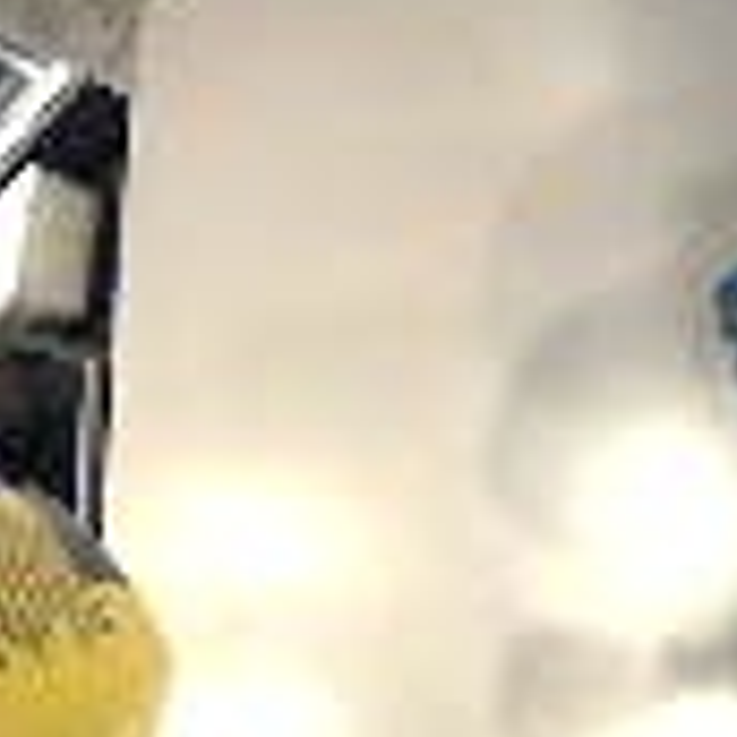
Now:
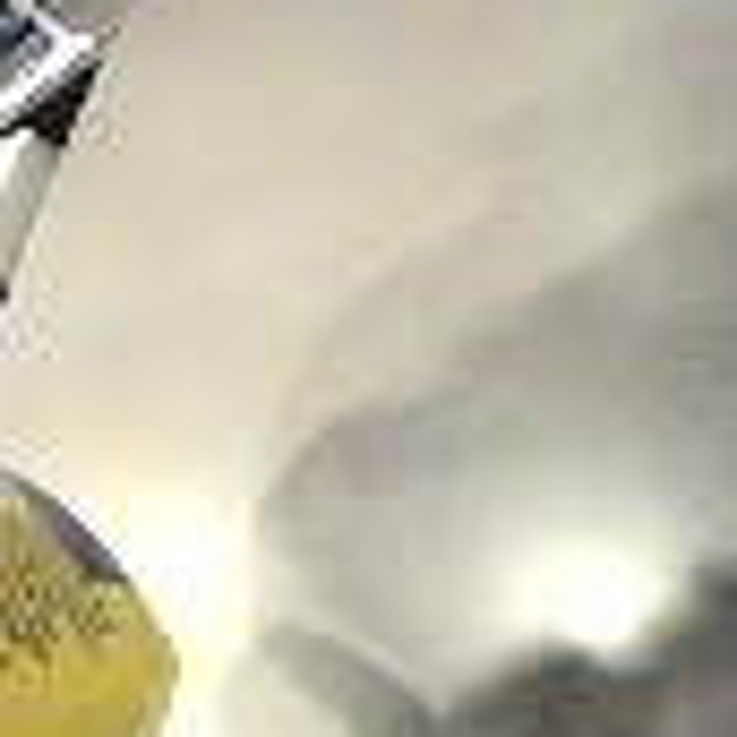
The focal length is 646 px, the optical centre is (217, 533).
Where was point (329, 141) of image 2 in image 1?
[345, 142]
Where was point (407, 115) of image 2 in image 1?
[394, 115]
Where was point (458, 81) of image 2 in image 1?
[422, 84]
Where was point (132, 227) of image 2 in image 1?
[210, 229]
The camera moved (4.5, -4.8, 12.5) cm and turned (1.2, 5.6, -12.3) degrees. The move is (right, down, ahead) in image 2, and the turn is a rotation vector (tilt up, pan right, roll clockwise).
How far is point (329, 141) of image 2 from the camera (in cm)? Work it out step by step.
Match in image 1: (345, 142)
Lens distortion: too large to triangulate
Depth by eye ≈ 25.3 cm
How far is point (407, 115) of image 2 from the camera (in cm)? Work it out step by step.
Match in image 1: (394, 115)
Lens distortion: too large to triangulate
Depth by eye ≈ 22.8 cm
